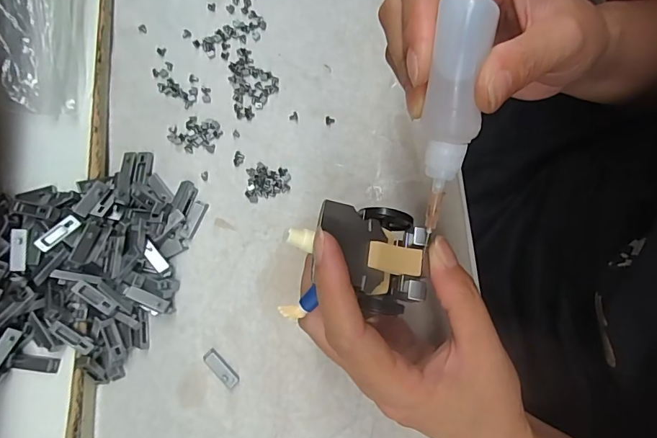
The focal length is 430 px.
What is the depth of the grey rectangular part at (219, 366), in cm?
25.1
